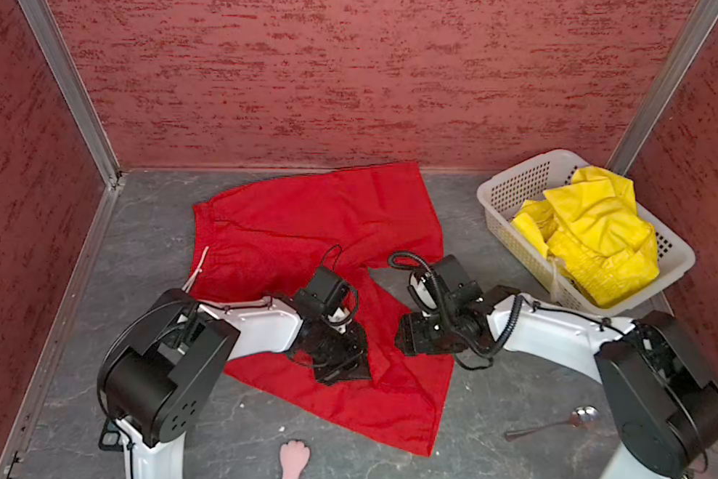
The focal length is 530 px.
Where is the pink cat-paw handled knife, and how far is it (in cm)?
(294, 456), 81.3 cm
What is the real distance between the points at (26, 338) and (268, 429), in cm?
47.3
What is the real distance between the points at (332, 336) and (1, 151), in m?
0.63
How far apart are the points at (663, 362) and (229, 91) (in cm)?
89.8
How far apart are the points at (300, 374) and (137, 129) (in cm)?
67.6
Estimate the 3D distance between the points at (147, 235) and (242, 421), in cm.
46.4
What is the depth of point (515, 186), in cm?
113.2
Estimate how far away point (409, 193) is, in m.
1.21
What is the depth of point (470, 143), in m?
1.21
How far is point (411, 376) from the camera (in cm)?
91.6
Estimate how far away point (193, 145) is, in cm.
122.4
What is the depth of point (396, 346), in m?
0.91
